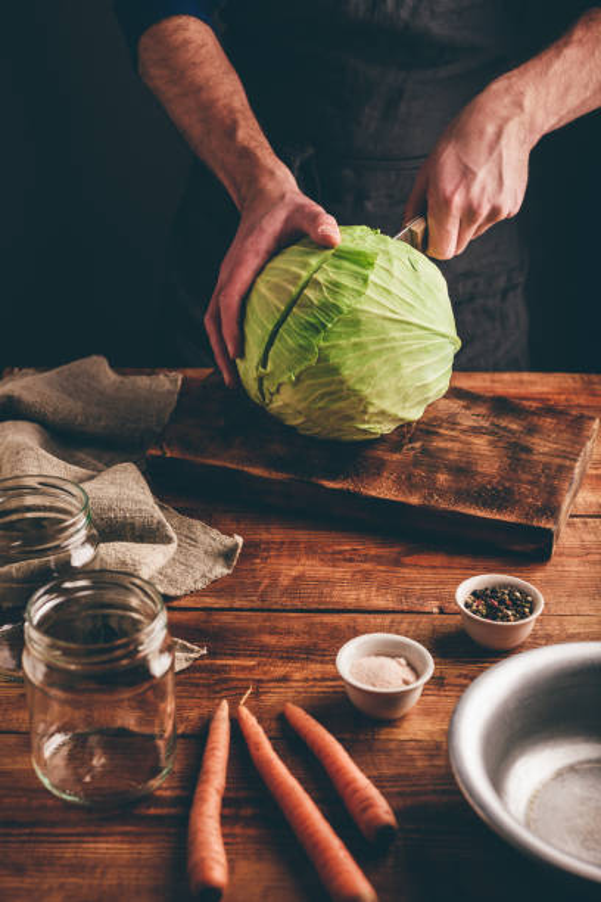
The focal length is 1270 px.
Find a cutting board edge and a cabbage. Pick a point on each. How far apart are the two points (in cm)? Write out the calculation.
Cutting board edge: at (355, 506), depth ≈ 107.8 cm
Cabbage: at (348, 335), depth ≈ 106.8 cm
Difference across the image ≈ 14.4 cm
Depth difference = 107.8 - 106.8 = 1.0 cm
Total distance = √(difference across the image² + depth difference²) = √(14.4² + 1.0²) = 14.4 cm
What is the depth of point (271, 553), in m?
1.047
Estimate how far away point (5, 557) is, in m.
0.911
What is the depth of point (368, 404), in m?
1.083
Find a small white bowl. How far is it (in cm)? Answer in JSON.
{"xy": [385, 696], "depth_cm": 84.1}
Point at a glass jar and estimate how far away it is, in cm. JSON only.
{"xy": [100, 689], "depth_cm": 78.1}
